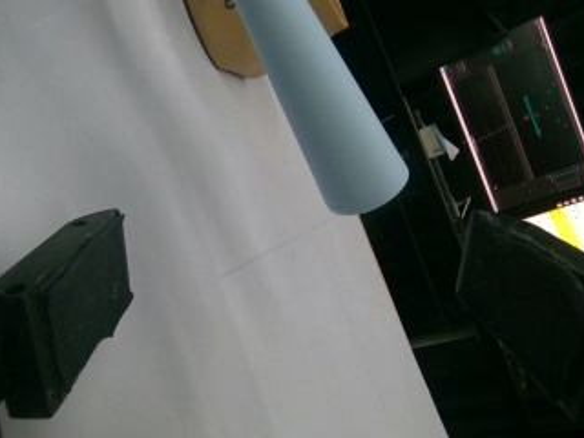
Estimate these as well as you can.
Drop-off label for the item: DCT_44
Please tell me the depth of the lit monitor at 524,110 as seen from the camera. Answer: roughly 1.54 m
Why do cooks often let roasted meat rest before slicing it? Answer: Resting helps the meat keep more of its juices when it is cut.
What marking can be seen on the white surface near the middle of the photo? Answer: A thin, faint dark line
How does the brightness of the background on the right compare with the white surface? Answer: The background on the right is mostly very dark, while the white surface is much brighter.
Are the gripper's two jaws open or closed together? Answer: Open, with a wide gap
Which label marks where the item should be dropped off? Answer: The item should be dropped off at DCT_44.
